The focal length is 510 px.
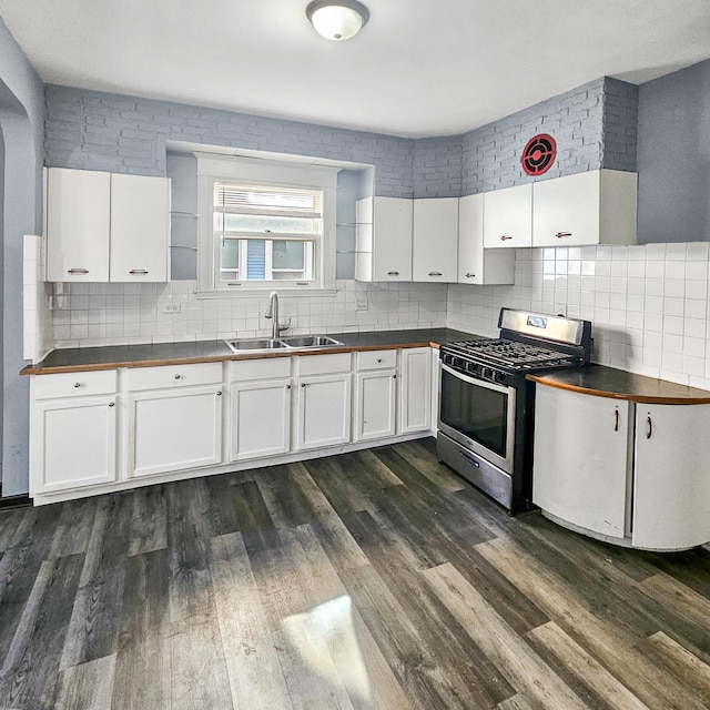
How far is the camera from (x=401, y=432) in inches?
166

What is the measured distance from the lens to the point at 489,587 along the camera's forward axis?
244cm

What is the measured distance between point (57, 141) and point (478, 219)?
3022mm

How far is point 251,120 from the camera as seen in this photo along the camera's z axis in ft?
12.6

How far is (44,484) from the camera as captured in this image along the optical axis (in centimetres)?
311

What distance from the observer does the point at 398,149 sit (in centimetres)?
441

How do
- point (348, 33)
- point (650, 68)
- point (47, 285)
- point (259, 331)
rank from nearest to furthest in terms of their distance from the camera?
point (348, 33), point (650, 68), point (47, 285), point (259, 331)

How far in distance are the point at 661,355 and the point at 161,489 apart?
10.7 feet

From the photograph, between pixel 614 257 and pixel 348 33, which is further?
pixel 614 257

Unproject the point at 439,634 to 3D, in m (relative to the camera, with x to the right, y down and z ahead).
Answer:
(0.35, 1.15, 2.13)

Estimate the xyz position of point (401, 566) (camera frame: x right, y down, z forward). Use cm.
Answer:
(23, 107, 261)

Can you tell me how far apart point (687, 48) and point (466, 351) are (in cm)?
204

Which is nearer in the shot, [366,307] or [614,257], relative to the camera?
[614,257]

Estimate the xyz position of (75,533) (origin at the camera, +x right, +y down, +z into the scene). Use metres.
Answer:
(-1.55, 0.99, 2.86)

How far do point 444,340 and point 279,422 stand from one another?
1.56m

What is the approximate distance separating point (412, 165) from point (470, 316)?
1435mm

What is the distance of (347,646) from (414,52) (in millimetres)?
2858

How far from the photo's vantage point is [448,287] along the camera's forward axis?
4996mm

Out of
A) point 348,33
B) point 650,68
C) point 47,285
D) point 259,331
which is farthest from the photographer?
point 259,331

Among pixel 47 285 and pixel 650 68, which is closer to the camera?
pixel 650 68

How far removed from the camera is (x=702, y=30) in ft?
7.95

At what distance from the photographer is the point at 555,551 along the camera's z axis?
108 inches

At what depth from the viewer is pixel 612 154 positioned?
3.08m
